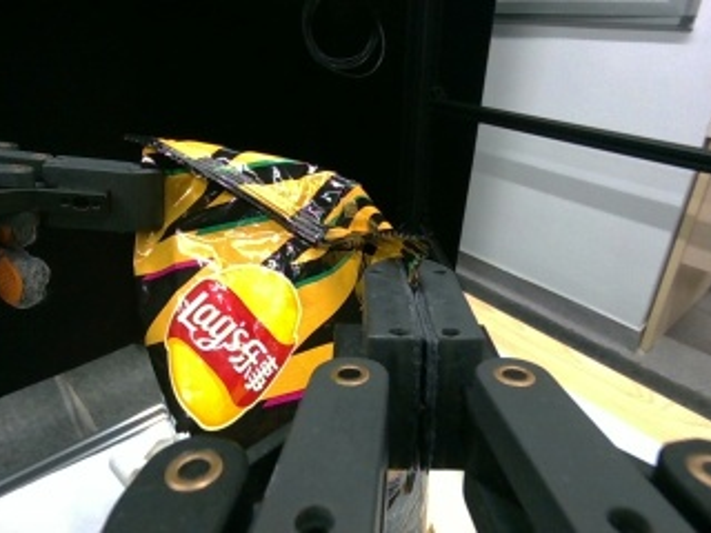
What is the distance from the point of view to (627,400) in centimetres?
51.6

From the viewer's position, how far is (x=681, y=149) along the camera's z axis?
97.1 centimetres

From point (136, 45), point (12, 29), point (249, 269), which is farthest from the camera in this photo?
point (136, 45)

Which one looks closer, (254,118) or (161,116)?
(161,116)

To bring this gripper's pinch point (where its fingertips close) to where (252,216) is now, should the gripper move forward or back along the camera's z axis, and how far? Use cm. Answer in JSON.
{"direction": "forward", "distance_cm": 8.2}

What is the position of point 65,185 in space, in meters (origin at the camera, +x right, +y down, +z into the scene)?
(-0.104, -0.029, 0.173)

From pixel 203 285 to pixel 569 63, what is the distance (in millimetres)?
1477

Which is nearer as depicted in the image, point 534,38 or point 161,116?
point 161,116

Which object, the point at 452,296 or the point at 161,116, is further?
the point at 161,116

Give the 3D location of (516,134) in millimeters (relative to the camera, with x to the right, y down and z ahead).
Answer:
(531, -436, 1580)

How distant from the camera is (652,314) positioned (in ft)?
4.722

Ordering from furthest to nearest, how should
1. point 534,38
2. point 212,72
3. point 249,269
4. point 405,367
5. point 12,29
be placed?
1. point 534,38
2. point 212,72
3. point 12,29
4. point 249,269
5. point 405,367

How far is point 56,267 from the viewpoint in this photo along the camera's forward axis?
122.1 centimetres

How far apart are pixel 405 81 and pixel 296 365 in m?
1.424

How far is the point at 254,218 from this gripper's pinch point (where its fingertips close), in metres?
0.100

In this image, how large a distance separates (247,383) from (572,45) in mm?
1491

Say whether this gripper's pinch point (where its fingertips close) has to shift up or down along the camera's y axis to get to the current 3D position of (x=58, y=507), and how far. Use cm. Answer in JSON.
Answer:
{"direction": "down", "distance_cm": 19.1}

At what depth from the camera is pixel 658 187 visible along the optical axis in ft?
4.281

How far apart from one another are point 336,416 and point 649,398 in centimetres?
57.7

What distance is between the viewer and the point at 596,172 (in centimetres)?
142.1

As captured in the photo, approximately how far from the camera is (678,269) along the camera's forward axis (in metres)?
1.378

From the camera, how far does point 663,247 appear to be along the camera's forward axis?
134.9 centimetres

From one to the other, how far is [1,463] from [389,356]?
4.696ft

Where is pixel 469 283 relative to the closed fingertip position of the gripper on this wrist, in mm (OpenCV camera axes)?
(435, 59, 1763)

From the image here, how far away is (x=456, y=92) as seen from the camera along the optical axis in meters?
1.411

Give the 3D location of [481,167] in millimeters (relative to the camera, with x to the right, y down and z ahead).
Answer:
(452, -356, 1732)
